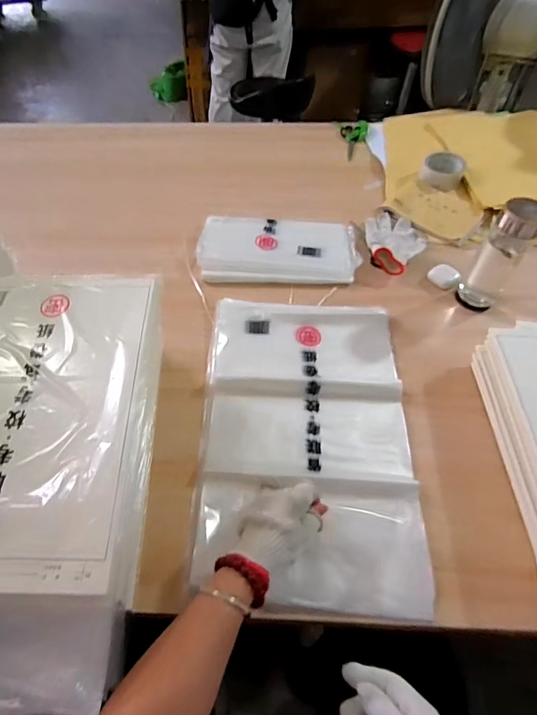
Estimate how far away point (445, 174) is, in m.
0.97
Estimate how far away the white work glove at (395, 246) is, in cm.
86.5
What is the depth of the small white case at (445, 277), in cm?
82.6
